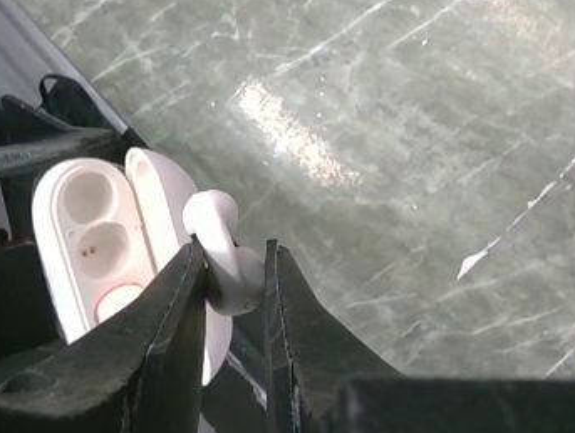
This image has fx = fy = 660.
In this image, the depth of point <81, 383> is roughly 73 millimeters.
The segment joining point <371, 212> and point <495, 338> has a length of 116 millimeters.
Looking through the camera, point <371, 212> is about 472 millimeters away.
Point <505, 244> lies at a distance from point <455, 257> of about 34 millimeters.
Of point <520, 84> and point <253, 185>, the more remote from the camera is point <253, 185>.
The Euclidean distance from point <520, 84> to point <253, 185> measures 203 millimeters.
Point <495, 338> appears at a camera distance of 443 millimeters.
Measured from the camera, point <505, 244> is 437 millimeters away.
